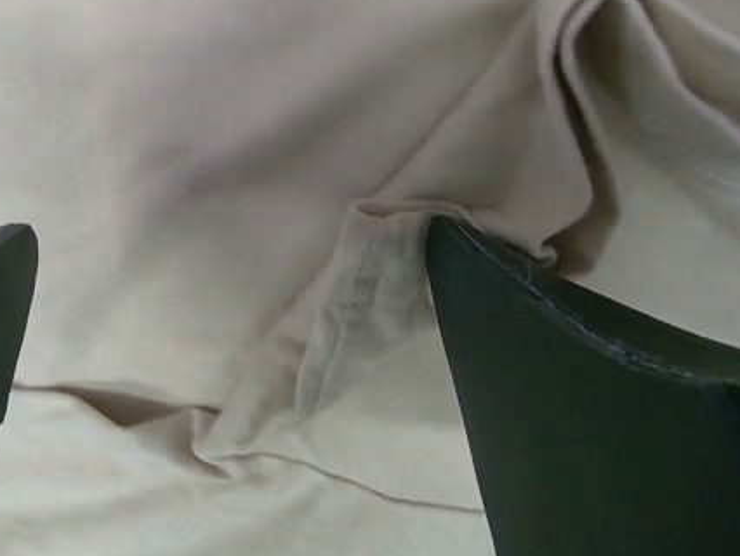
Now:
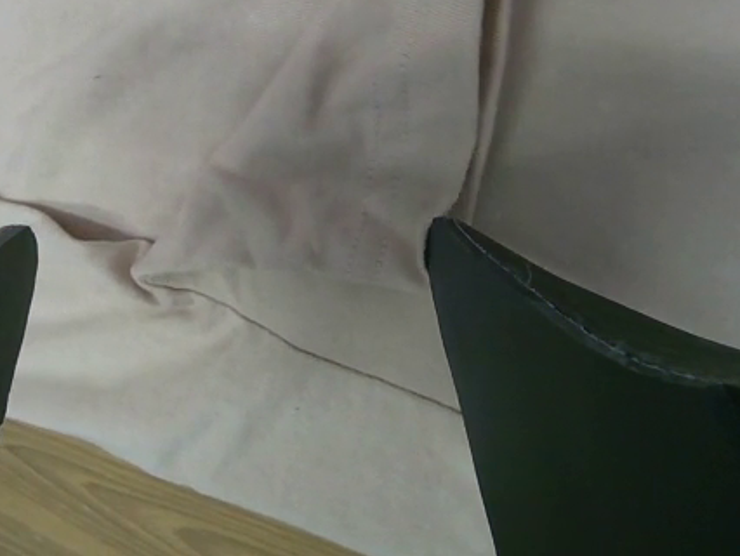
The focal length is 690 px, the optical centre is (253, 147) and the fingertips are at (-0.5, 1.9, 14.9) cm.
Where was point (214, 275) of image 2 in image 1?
[286, 434]
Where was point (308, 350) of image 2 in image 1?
[403, 498]
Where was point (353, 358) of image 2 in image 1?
[453, 496]
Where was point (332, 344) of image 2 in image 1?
[429, 486]
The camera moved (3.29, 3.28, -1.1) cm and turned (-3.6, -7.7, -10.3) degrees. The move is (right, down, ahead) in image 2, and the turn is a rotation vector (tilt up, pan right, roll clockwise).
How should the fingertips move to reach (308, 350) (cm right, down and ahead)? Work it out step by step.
In image 1: (403, 498)
Lens distortion: small
With the camera's turn undone = (403, 498) rotated by (3.6, 7.7, 10.3) degrees = (434, 485)
Shift in y = 485 - 350 = 135 px
Pixels from centre = 485 - 147 = 338 px
Depth = (focal length * move down - pixels from centre * move ahead) / shift = (690 * 3.28 - 338 * (-1.1)) / 135 = (2263.2 - (-371.8)) / 135 = 2635 / 135 = 19.5 cm
Right of the camera = (x - centre x) * depth / focal length = (308 - 253) * 19.5 / 690 = 1.6 cm
Down from the camera = (y - centre y) * depth / focal length = (350 - 147) * 19.5 / 690 = 5.7 cm
Offset = (right, down, depth) - fingertips = (1.6, 5.7, 19.5) - (-0.5, 1.9, 14.9) = (2.1, 3.8, 4.6) cm
Would closing now pinch that exact spot? no
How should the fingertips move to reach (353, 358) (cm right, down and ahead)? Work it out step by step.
In image 1: (453, 496)
Lens distortion: small
With the camera's turn undone = (453, 496) rotated by (3.6, 7.7, 10.3) degrees = (485, 495)
Shift in y = 495 - 358 = 137 px
Pixels from centre = 495 - 147 = 348 px
Depth = (focal length * move down - pixels from centre * move ahead) / shift = (690 * 3.28 - 348 * (-1.1)) / 137 = (2263.2 - (-382.8)) / 137 = 2646 / 137 = 19.3 cm
Right of the camera = (x - centre x) * depth / focal length = (353 - 253) * 19.3 / 690 = 2.8 cm
Down from the camera = (y - centre y) * depth / focal length = (358 - 147) * 19.3 / 690 = 5.9 cm
Offset = (right, down, depth) - fingertips = (2.8, 5.9, 19.3) - (-0.5, 1.9, 14.9) = (3.3, 4.0, 4.4) cm
Would closing now pinch that exact spot? no
